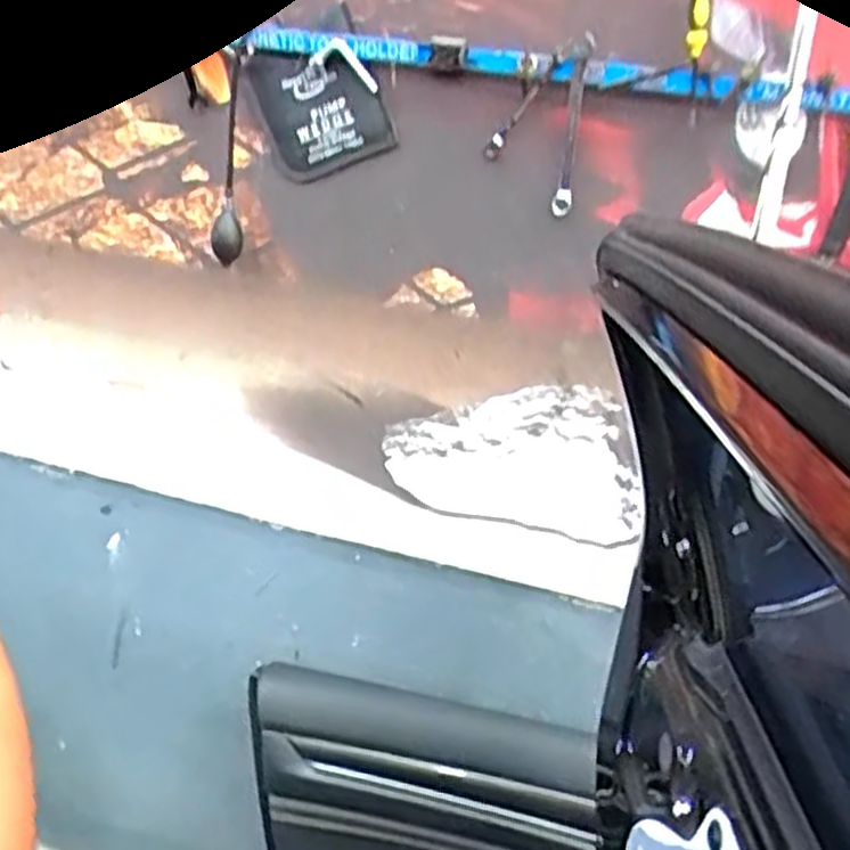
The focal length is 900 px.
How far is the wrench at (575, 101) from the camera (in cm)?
97.6
